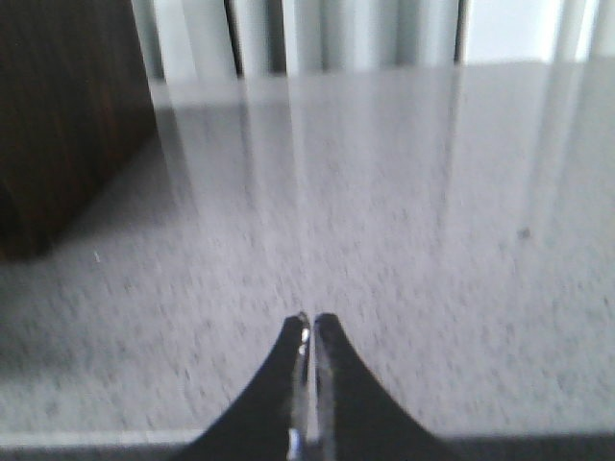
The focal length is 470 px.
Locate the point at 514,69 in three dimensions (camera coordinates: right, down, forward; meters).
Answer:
(0.283, -0.210, 0.661)

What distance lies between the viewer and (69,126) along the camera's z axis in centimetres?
31.8

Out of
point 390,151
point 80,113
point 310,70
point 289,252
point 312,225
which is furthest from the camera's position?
point 310,70

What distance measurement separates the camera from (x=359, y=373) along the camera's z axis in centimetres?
8.5

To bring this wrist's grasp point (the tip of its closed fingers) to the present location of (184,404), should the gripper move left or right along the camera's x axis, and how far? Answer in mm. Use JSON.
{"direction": "left", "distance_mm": 50}

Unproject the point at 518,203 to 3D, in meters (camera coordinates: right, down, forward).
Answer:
(0.139, -0.012, 0.318)

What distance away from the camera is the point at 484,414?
0.176 metres

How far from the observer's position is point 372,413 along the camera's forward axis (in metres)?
0.072

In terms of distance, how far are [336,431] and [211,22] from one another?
2.307 ft

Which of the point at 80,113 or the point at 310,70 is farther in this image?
the point at 310,70

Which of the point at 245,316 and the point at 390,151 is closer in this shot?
the point at 245,316

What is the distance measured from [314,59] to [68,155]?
479mm

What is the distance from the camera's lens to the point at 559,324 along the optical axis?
216 millimetres

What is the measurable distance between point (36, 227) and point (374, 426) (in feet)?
0.898

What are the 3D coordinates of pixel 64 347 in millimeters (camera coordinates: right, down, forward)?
(-113, 58, 218)

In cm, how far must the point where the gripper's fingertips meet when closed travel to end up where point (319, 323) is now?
1.4

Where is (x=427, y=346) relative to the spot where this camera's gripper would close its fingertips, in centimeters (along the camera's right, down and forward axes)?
(5.0, 2.4, 9.1)

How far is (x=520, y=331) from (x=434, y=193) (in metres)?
0.143

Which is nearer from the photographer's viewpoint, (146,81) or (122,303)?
(122,303)

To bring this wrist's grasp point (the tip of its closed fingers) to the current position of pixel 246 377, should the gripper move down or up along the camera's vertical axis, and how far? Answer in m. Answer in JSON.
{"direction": "down", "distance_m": 0.034}

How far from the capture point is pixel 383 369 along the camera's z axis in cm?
19.8

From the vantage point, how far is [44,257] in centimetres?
28.5

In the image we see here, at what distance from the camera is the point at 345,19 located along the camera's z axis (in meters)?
0.692

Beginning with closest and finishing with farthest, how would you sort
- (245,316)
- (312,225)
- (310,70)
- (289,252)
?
(245,316) → (289,252) → (312,225) → (310,70)

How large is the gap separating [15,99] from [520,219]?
0.998 ft

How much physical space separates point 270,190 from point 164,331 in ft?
0.506

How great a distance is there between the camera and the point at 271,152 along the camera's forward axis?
0.426 m
